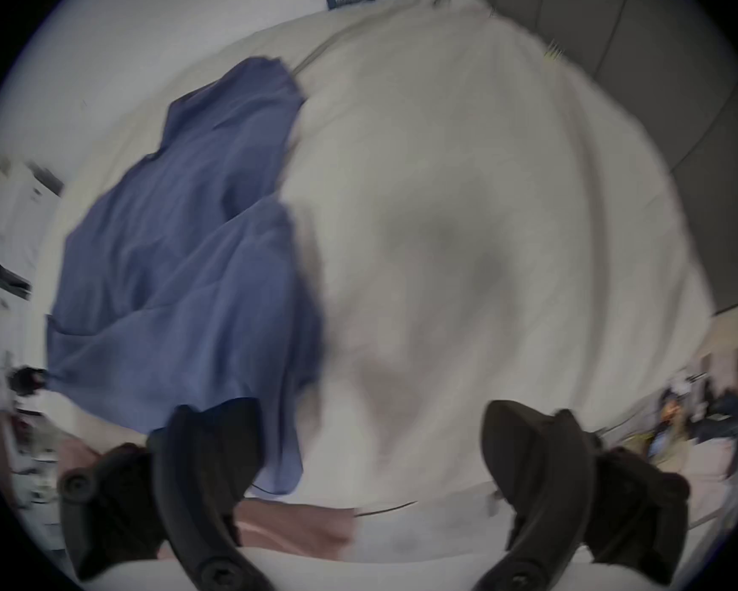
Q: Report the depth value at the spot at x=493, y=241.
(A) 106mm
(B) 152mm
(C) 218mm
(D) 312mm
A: B
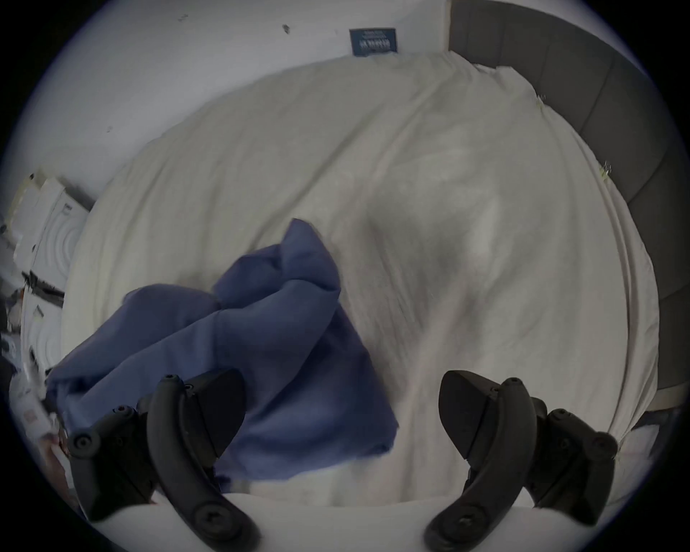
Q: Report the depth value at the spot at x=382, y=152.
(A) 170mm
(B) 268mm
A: A
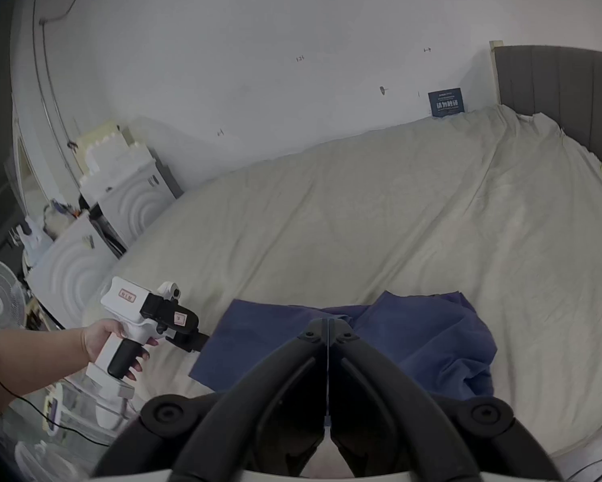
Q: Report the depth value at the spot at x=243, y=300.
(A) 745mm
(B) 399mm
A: B
